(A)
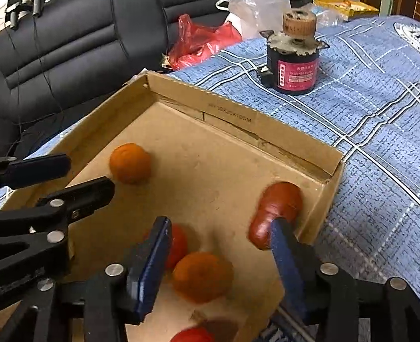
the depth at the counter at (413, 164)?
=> 0.173 meters
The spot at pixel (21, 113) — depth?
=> 0.882 meters
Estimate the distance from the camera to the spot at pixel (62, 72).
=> 0.844 meters
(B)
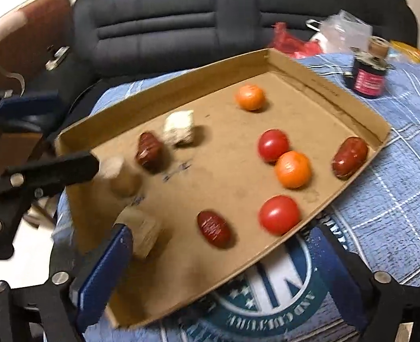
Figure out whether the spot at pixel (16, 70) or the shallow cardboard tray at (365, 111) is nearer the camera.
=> the shallow cardboard tray at (365, 111)
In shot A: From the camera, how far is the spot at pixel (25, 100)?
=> 0.855 meters
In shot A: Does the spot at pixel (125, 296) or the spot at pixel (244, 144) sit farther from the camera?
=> the spot at pixel (244, 144)
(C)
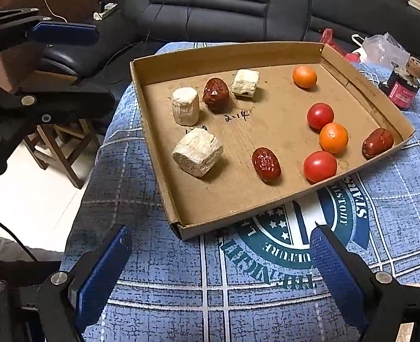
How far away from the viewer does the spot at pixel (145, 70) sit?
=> 0.267 meters
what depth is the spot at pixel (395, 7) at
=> 0.721 meters
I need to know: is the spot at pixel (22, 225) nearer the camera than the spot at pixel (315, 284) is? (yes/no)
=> no
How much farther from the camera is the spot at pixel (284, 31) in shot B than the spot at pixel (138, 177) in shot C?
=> 0.481 meters
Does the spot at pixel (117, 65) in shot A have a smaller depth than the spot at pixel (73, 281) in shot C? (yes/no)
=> no
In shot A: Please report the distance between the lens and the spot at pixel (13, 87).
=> 0.822 meters
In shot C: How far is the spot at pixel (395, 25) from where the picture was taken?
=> 0.758 meters
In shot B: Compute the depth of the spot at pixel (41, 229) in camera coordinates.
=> 1.055 meters
